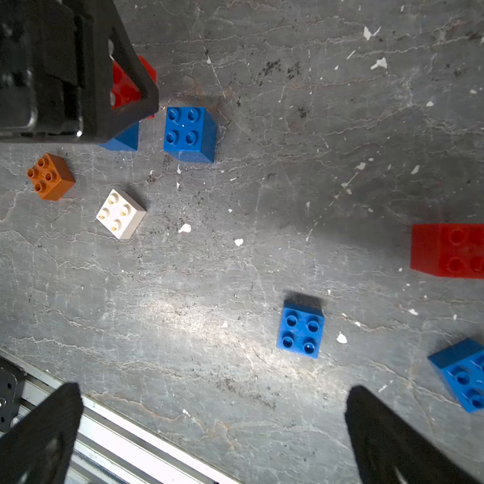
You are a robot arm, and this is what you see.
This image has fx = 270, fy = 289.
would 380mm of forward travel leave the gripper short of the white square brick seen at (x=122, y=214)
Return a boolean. false
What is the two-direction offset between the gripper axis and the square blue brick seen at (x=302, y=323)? right by 64mm / down by 59mm
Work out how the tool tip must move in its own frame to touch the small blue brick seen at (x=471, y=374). right by 171mm / down by 68mm / forward by 66mm
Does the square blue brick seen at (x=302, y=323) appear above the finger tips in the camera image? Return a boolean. true
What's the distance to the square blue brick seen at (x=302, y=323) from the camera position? ~210mm
